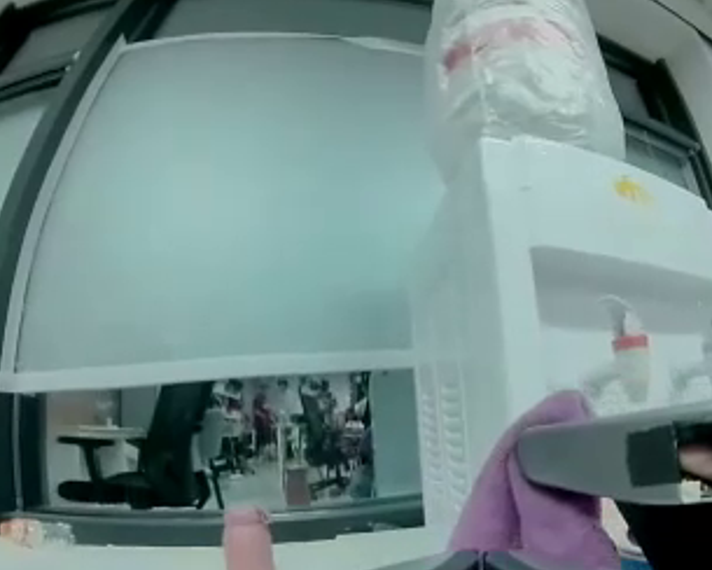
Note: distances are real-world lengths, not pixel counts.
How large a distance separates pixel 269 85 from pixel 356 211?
572mm

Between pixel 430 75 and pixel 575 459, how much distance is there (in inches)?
20.94

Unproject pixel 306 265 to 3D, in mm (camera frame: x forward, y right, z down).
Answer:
(957, -125, -52)

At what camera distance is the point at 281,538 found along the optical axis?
64.5 cm

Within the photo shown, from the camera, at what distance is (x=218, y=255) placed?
3.153 ft

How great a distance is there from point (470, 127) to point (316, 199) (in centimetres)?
70.3

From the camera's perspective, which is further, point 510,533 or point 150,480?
point 150,480

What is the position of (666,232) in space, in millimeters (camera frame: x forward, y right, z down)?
(231, 254, -62)

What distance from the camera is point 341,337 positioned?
88.8cm

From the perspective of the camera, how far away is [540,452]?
117mm

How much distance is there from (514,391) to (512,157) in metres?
0.171

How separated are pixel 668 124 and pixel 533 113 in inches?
77.05

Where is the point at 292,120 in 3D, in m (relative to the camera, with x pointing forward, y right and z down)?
(1.134, -0.207, -0.505)

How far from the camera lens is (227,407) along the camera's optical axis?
947 millimetres

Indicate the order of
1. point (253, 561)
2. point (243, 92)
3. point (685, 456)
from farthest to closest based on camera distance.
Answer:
point (243, 92)
point (253, 561)
point (685, 456)

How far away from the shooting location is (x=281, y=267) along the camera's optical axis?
0.953 metres

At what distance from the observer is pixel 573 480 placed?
0.098m

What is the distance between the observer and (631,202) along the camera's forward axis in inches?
9.36

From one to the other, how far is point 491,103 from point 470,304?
0.243m

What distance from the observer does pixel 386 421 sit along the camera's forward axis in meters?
0.903

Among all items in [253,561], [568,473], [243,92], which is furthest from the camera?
[243,92]

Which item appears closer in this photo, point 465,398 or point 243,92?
point 465,398

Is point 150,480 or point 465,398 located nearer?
point 465,398
